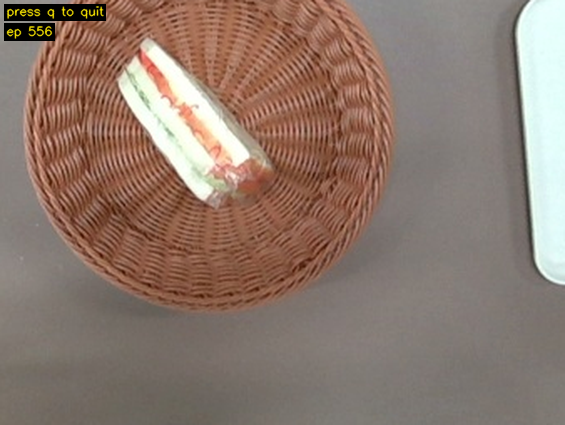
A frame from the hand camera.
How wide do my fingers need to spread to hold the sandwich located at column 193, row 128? Around 5.5 centimeters
